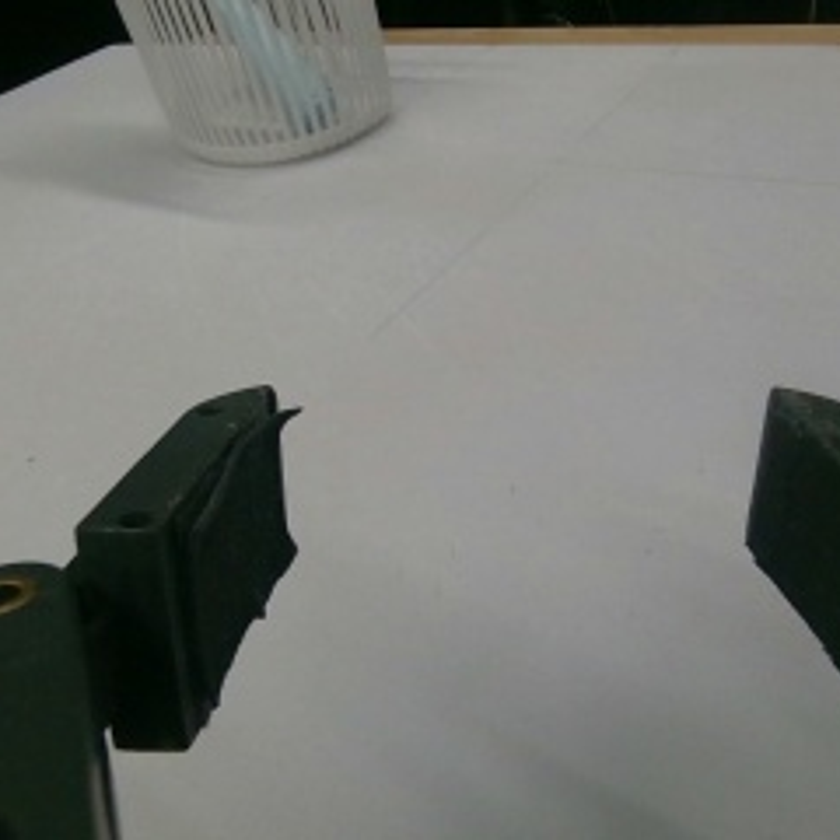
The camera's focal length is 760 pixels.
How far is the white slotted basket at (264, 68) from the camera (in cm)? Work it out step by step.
Actual size ≈ 11.6 cm
Opposite edges: (152, 82), (386, 82)
Apparent size = 386 - 152 = 234 px
Distance from the camera = focal length * actual size / apparent size = 760 * 11.6 / 234 = 37.7 cm
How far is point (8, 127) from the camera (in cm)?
50.5
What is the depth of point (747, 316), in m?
0.23
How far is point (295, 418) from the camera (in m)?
0.23
